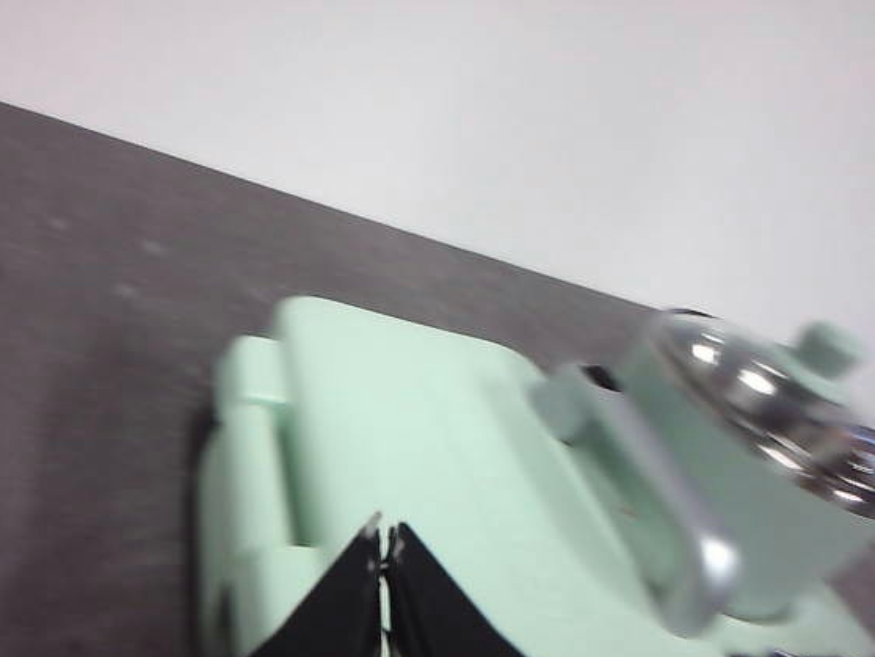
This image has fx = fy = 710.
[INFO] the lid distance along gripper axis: 0.23m
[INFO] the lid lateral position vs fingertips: Right: 0.20m
